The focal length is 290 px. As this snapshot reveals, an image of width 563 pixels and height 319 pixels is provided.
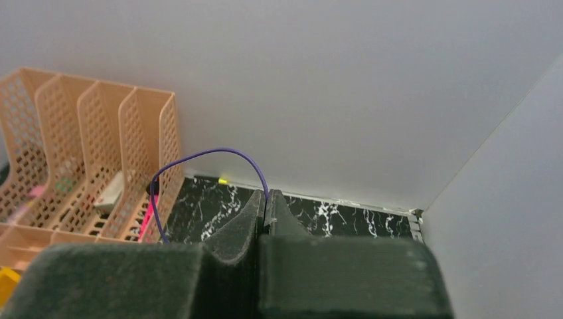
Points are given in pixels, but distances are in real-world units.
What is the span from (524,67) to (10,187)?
1.08m

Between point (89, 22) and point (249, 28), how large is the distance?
33.2 cm

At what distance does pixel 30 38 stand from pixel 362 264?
2.777ft

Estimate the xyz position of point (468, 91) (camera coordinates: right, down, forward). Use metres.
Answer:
(0.386, -0.147, 0.591)

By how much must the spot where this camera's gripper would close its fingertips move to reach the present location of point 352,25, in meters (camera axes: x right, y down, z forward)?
(0.140, -0.272, 0.384)

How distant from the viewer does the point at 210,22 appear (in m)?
0.56

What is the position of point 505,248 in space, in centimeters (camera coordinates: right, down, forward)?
(42.5, 16.4, 54.1)

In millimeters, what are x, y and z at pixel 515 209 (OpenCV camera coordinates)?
(441, 88, 537)

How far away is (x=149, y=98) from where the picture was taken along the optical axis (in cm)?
62.4

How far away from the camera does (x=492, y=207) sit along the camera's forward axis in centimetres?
59.5

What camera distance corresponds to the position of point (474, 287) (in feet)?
1.96

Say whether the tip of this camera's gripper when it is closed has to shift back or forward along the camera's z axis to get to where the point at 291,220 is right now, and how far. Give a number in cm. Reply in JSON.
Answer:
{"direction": "back", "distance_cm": 5.1}

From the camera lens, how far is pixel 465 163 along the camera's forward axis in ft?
2.35

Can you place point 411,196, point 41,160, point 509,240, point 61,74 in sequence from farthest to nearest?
point 411,196 > point 41,160 > point 61,74 > point 509,240

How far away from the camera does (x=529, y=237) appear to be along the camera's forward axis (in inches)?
19.55

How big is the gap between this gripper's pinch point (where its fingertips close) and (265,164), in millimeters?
638

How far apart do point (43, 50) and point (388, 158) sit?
838 millimetres

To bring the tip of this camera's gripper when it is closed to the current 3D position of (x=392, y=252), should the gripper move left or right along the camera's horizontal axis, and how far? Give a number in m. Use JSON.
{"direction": "right", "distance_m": 0.020}

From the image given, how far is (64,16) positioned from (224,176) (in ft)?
1.65

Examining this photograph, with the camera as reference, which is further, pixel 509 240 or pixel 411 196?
pixel 411 196

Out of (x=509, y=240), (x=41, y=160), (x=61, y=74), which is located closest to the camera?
(x=509, y=240)

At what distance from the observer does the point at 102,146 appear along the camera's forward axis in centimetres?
66.2

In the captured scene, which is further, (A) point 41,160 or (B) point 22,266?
(A) point 41,160

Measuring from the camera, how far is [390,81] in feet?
1.96

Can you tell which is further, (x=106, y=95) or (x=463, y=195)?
(x=463, y=195)

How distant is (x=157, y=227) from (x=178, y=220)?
66 mm

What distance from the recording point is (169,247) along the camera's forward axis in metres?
0.03
